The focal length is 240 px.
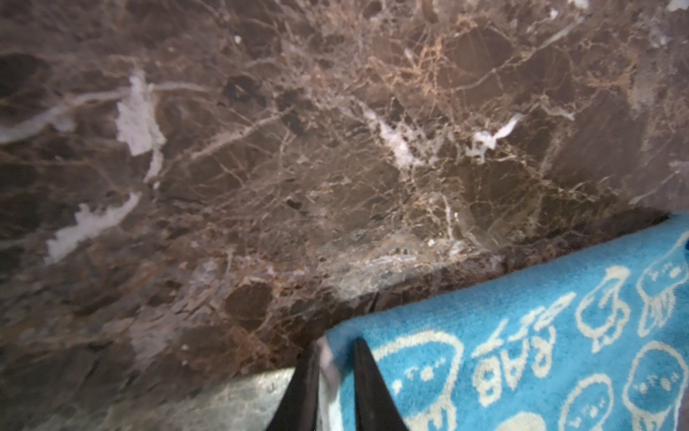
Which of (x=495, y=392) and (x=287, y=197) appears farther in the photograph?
(x=495, y=392)

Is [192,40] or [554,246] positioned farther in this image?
[554,246]

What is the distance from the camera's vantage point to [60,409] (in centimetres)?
7.6

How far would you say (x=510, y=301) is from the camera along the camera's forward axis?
0.347 feet

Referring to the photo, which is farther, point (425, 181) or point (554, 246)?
point (554, 246)

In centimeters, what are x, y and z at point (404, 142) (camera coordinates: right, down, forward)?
(2.7, -2.7, 9.5)

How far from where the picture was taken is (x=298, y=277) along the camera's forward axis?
0.301 feet

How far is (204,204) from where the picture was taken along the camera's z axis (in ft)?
0.26

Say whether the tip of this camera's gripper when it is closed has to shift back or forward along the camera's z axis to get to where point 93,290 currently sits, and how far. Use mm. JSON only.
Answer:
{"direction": "back", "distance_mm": 20}

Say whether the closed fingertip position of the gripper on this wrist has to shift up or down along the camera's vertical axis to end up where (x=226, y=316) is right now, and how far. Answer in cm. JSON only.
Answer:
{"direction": "up", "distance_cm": 1.7}

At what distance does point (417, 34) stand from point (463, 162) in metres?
0.05

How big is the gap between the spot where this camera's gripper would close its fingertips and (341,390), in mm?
11

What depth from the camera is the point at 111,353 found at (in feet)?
0.26

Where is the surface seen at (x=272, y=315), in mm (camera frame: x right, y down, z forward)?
(-23, 35, 91)

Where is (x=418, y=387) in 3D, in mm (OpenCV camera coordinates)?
(36, 69, 103)

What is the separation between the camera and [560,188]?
0.12 m

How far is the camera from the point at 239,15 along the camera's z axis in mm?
74

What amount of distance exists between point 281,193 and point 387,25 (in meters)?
0.07

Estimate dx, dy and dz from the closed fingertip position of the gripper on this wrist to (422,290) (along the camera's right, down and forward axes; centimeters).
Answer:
(4.0, -1.9, 1.5)

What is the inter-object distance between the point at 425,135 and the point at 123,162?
0.10 metres

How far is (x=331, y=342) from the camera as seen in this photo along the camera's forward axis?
0.294 ft

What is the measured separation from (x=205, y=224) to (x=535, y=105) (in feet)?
0.48

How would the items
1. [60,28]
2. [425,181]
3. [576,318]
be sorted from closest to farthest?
[60,28], [425,181], [576,318]

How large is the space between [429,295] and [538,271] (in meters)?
0.06

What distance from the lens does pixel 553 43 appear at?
0.11m

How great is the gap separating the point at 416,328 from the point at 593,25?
0.505ft

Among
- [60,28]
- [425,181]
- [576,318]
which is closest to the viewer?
[60,28]
